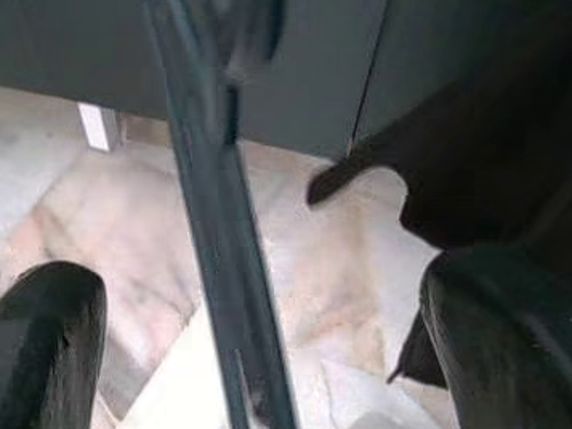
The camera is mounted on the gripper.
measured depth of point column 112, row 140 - 101 cm
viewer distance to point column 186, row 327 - 89 cm
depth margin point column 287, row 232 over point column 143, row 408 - 15 cm
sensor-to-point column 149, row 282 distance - 92 cm
